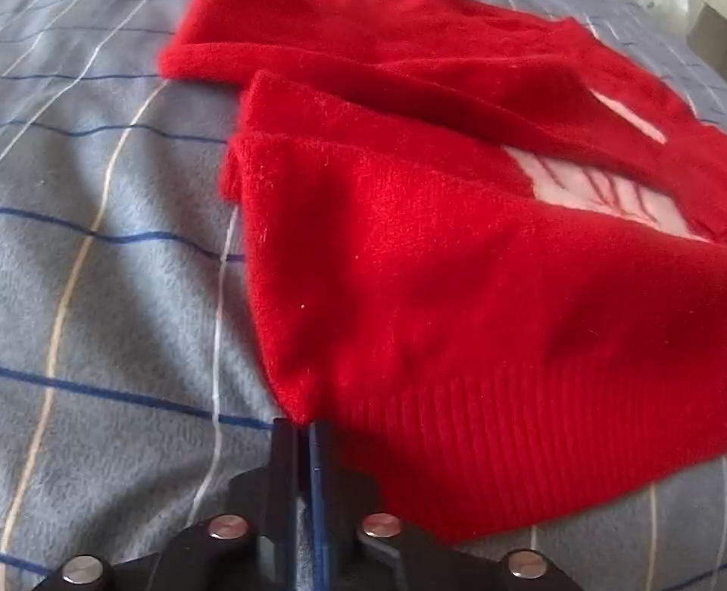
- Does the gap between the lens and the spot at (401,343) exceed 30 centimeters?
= nope
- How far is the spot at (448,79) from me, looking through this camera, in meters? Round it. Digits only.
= 0.19
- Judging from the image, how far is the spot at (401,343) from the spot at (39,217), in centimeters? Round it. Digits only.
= 12
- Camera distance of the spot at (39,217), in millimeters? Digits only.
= 120
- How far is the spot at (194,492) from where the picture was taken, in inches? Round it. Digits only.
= 4
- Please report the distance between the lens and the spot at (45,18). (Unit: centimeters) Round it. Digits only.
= 20
